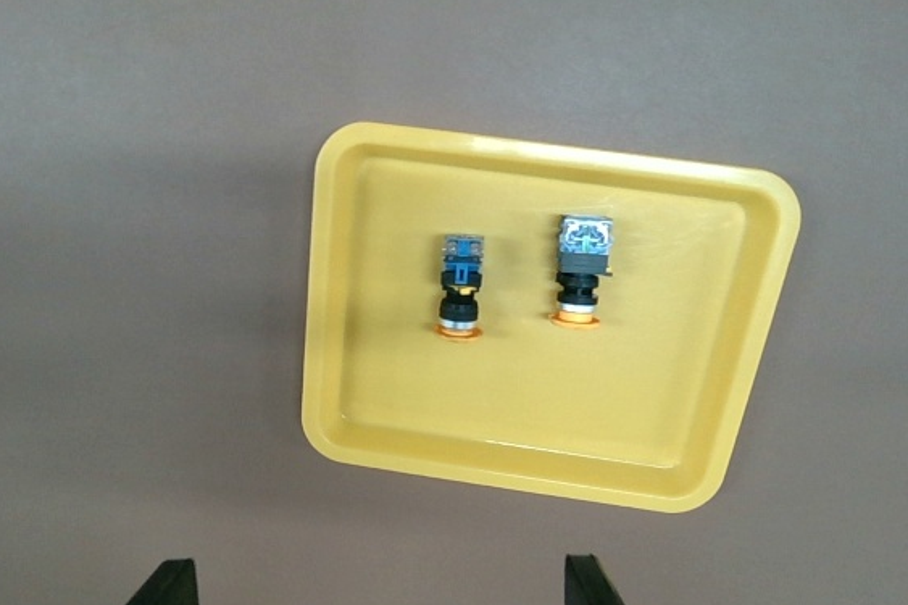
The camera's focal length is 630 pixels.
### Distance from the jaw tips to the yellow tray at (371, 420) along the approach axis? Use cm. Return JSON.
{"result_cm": 35.6}

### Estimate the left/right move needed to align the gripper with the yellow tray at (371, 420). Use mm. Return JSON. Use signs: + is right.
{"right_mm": -29}

